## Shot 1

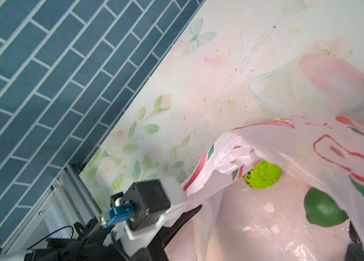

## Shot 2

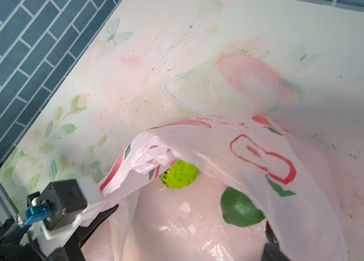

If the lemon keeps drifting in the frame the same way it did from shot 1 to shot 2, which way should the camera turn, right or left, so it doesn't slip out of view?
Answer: left
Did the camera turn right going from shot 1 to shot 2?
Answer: yes
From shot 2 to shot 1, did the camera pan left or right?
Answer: left
